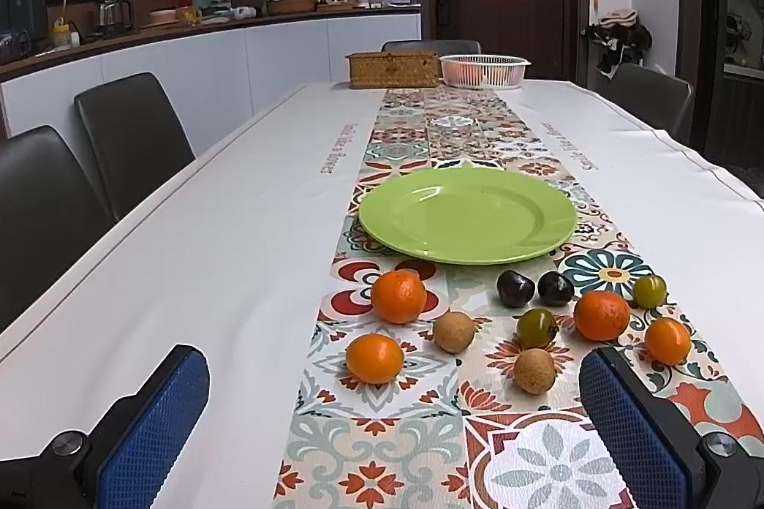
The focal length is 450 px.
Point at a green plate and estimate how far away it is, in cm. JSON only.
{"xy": [462, 214], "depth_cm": 46.9}
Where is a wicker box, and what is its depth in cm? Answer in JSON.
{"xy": [372, 69], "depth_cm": 123.7}
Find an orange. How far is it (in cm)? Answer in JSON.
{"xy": [372, 356], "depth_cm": 26.0}
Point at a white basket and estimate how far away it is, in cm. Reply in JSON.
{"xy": [478, 72], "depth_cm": 120.5}
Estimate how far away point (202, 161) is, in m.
0.704
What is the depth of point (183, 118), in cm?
149.1
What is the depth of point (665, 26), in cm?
182.8
